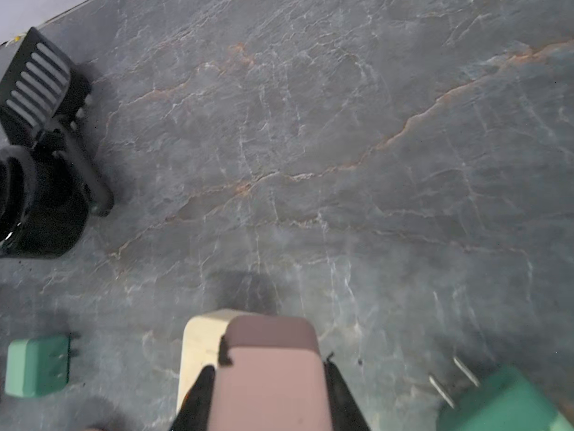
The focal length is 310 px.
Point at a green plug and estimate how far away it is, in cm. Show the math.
Location: (36, 375)
Edges: (6, 365), (68, 366)
Apparent size = √((68 - 6)² + (366 - 365)²) = 62 px
True size ≈ 4.9 cm
Depth = focal length · true size / apparent size = 310 · 4.9 / 62 = 24.5 cm
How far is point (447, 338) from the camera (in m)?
0.145
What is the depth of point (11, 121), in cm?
33.3
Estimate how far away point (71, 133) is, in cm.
28.2
